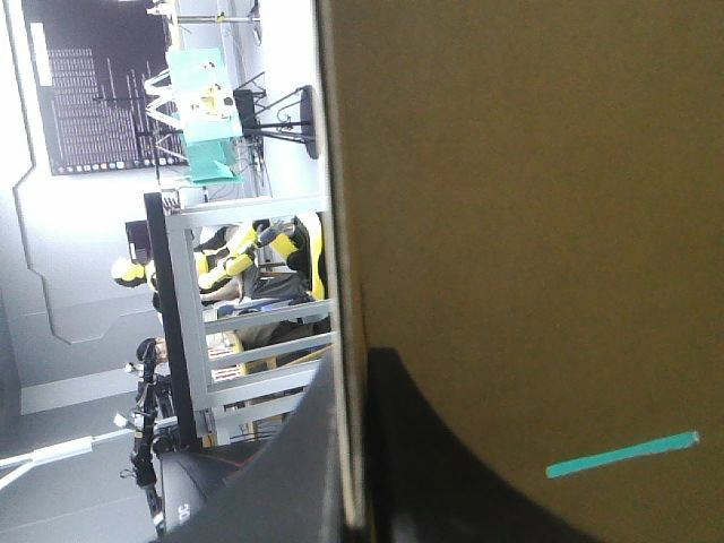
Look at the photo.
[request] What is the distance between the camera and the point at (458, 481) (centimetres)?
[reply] 7.0cm
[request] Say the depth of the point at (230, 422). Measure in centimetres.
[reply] 184.6cm
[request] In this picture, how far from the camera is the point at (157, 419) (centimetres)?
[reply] 201.9cm
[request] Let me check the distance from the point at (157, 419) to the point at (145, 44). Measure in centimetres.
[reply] 345.9cm
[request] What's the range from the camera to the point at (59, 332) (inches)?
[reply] 173.3in
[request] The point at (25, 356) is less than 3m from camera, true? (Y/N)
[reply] N
